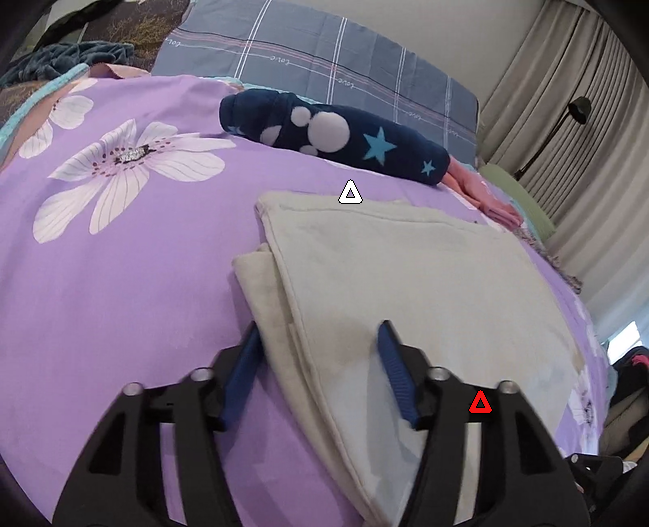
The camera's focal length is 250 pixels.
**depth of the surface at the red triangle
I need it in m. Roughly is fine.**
0.06 metres

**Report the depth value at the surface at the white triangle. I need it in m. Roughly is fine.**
0.24 metres

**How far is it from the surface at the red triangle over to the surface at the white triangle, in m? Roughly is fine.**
0.21 metres

